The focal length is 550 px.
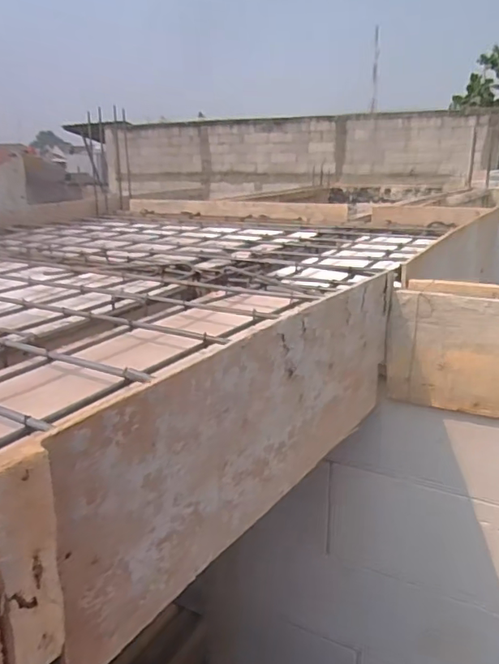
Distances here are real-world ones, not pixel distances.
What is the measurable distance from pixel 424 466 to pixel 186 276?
0.531 meters

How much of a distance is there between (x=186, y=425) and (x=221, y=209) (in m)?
1.511

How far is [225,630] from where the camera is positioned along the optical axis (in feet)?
4.342

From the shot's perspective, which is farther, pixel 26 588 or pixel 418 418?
pixel 418 418

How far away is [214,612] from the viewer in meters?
1.323

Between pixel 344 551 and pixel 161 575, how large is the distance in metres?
0.753

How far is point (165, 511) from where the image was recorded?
0.436 meters

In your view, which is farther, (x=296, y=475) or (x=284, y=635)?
(x=284, y=635)

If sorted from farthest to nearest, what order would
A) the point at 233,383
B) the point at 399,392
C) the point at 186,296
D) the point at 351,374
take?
1. the point at 186,296
2. the point at 399,392
3. the point at 351,374
4. the point at 233,383

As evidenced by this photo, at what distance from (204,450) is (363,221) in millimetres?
1293

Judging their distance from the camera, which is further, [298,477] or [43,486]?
[298,477]

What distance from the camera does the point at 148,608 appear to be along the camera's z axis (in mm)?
439

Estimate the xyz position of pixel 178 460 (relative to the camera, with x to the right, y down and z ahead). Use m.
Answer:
(-0.057, 0.104, 0.440)

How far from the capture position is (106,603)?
0.393 meters

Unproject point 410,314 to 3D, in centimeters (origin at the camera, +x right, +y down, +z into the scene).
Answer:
(23.9, -2.5, 81.0)

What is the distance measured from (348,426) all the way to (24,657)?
1.686 ft

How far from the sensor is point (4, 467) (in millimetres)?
295

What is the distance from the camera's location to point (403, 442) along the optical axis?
887mm

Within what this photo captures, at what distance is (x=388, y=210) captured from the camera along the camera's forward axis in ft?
5.165

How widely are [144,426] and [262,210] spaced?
1.451m

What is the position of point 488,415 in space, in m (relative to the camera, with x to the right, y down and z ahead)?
(0.350, 0.122, 0.796)

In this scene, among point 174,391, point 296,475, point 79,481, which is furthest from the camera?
point 296,475

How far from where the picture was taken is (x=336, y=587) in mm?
1155
